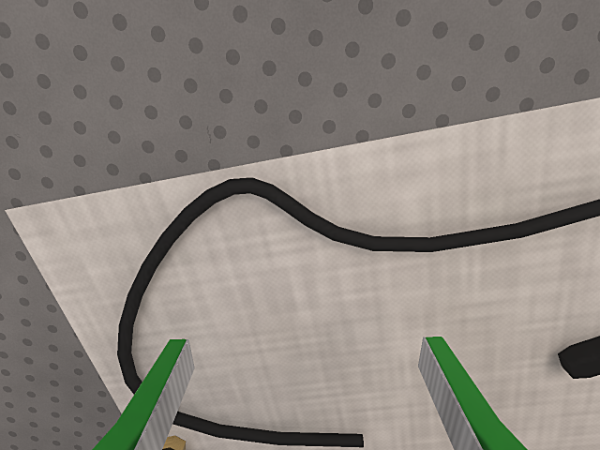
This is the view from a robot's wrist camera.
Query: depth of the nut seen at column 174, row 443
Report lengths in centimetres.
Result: 17.2 cm.
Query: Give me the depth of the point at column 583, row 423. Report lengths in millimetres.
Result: 161 mm.
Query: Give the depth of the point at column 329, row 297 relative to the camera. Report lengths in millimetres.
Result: 137 mm.
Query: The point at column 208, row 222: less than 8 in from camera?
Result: Yep.
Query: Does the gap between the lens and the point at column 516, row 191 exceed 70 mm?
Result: Yep.
